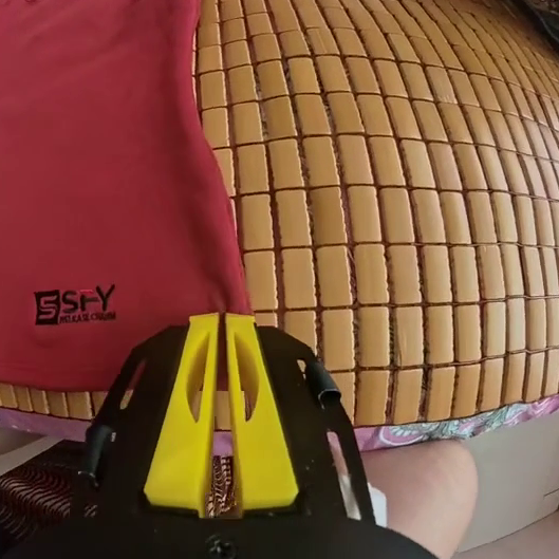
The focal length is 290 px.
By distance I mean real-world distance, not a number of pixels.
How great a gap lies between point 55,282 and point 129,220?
0.075 meters

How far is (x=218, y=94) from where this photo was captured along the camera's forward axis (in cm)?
22.2

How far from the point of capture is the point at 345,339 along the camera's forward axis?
0.196 meters

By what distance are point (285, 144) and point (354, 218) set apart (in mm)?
75

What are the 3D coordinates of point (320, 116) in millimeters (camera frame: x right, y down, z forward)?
(36, -127, 216)

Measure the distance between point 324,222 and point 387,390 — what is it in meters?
0.124

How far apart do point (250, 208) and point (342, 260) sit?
0.073 meters

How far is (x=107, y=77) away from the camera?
20.1cm

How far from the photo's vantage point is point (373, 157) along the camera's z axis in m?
0.212

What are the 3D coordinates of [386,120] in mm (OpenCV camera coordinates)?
(89, -126, 216)

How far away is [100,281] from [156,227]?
55 mm

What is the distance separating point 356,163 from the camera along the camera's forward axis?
8.32 inches

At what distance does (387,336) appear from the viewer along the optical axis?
0.646 ft

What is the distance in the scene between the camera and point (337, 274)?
0.661 ft

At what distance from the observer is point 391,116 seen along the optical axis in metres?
0.218

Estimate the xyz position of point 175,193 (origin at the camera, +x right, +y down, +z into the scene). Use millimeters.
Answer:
(-69, -60, 190)

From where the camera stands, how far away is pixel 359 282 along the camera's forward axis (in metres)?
0.201

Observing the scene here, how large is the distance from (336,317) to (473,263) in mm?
117
